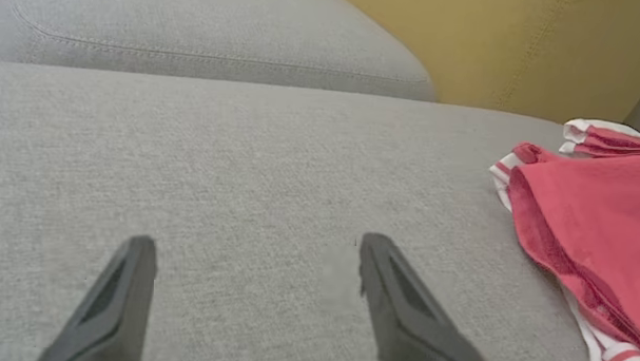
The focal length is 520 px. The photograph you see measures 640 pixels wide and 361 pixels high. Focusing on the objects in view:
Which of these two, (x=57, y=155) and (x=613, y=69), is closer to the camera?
(x=57, y=155)

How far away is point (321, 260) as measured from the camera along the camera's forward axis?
219 millimetres

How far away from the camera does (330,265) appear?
8.61 inches

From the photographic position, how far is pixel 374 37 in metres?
0.72

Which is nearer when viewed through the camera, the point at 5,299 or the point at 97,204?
the point at 5,299

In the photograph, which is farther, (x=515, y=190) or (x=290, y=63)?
(x=290, y=63)

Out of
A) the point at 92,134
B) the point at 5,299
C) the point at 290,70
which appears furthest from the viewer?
the point at 290,70

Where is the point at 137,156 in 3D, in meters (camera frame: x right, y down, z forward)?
(-0.087, -0.012, 0.238)

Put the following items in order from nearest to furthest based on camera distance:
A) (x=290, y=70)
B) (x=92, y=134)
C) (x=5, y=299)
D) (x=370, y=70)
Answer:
1. (x=5, y=299)
2. (x=92, y=134)
3. (x=290, y=70)
4. (x=370, y=70)

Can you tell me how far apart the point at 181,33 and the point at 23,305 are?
423mm

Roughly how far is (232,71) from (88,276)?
40.5 centimetres

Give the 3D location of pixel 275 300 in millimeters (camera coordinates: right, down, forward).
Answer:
(-17, 45, 191)

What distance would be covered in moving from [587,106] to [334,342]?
0.72 metres

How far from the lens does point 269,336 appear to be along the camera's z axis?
0.18 metres

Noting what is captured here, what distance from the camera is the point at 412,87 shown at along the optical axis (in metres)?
0.70

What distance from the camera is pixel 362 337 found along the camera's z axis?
19.2 cm

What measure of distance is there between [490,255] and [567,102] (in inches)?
22.14

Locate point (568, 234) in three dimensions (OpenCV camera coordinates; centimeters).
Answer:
(12.3, 2.8, 27.2)

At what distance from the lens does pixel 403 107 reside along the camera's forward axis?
457 mm

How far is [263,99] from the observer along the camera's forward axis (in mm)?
362

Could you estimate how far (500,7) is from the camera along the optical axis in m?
0.71

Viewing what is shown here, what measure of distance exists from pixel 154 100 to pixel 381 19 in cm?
66.2

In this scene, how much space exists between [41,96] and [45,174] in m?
0.09
